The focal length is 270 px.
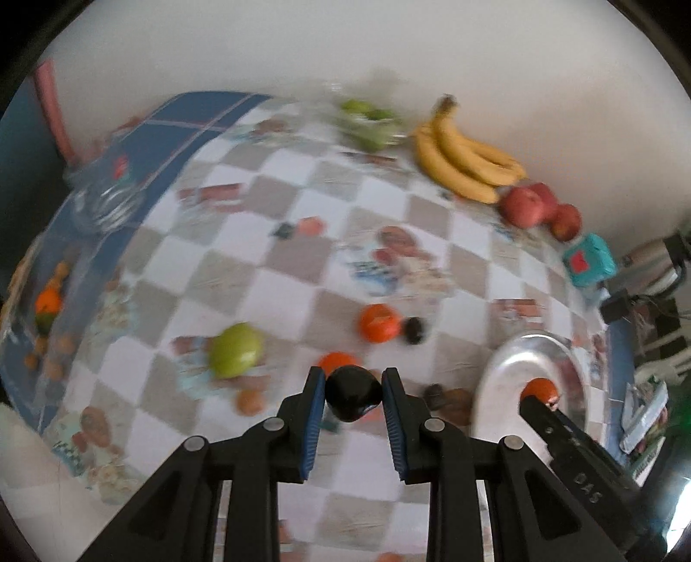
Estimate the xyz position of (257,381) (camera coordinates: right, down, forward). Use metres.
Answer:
(-0.084, 0.069, 0.223)

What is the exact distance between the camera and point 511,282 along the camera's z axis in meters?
0.33

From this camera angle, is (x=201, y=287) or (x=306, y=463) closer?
(x=306, y=463)

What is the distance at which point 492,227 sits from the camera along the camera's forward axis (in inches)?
14.22

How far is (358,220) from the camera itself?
0.31m

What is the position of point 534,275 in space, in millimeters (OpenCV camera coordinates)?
(294, -46, 348)

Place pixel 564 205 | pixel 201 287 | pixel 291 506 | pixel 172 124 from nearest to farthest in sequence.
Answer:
pixel 291 506 < pixel 201 287 < pixel 172 124 < pixel 564 205

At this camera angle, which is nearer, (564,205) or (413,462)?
(413,462)

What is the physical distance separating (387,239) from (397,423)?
0.847 feet

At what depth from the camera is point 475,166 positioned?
13.10 inches

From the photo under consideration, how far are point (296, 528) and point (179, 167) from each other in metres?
0.47

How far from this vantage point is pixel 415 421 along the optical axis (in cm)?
7.8

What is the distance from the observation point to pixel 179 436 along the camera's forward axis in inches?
7.30

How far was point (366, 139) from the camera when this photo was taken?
352 millimetres

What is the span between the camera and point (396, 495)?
0.20 metres

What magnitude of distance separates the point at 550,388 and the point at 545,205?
389 mm

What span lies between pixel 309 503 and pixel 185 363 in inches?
6.85

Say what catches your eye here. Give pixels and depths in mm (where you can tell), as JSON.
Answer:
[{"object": "green fruit", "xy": [236, 356], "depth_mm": 197}, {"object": "teal box", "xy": [590, 260]}, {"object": "glass bowl", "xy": [104, 203]}, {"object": "held orange", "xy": [540, 389], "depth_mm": 157}]
